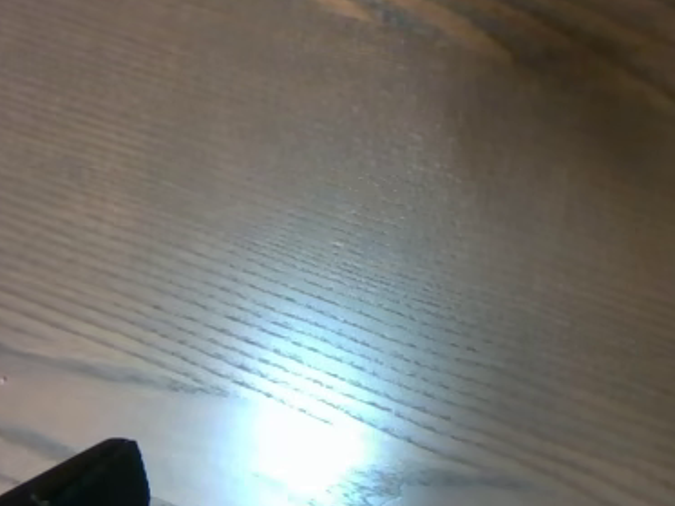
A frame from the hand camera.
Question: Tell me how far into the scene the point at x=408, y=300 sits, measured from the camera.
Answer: 26.4 cm

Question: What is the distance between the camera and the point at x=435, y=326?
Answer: 26.3 cm

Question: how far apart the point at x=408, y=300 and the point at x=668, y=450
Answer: 13.8 cm

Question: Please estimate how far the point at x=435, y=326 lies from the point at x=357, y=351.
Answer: 3.8 cm

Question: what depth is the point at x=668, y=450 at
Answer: 25.0 cm

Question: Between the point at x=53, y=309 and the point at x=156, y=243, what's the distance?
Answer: 6.1 cm

